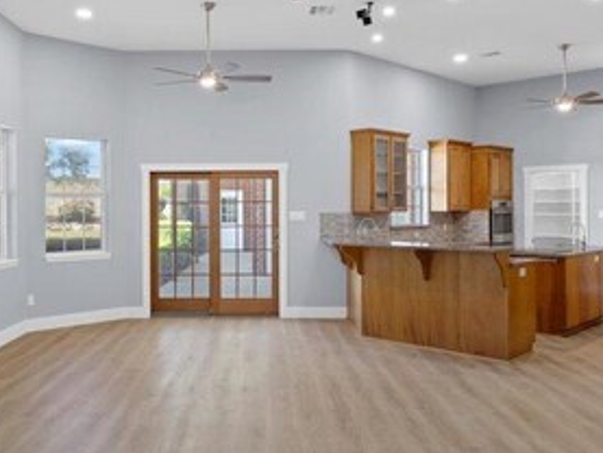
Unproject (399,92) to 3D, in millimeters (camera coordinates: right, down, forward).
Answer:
(1357, -1915, 9059)

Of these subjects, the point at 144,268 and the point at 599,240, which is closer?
the point at 144,268

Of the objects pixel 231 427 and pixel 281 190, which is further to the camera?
pixel 281 190

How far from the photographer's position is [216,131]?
7896 mm

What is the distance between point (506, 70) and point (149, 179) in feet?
18.3

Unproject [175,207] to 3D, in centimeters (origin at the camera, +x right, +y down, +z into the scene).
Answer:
(-167, -25, 806)

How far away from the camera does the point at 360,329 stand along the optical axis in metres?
7.02

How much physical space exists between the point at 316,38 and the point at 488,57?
2710mm

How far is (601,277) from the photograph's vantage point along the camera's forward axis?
767cm

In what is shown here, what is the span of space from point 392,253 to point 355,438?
3.05m

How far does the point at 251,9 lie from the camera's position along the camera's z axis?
625 centimetres

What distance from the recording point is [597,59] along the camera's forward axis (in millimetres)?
9022

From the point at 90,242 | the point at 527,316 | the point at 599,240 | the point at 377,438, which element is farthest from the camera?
the point at 599,240

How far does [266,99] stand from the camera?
26.1ft

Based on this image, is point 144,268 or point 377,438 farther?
point 144,268

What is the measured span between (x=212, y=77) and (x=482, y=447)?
14.9ft

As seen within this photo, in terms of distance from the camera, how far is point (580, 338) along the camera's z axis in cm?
687

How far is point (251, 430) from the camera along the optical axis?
393 centimetres

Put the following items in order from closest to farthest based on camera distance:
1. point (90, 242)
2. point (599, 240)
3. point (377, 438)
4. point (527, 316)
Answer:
point (377, 438)
point (527, 316)
point (90, 242)
point (599, 240)

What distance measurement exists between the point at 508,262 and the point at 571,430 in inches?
79.2

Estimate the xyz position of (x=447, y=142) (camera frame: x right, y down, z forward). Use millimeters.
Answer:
(2136, -1261, 9583)

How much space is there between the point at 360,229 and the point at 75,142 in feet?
12.3

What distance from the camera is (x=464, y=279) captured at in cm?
608
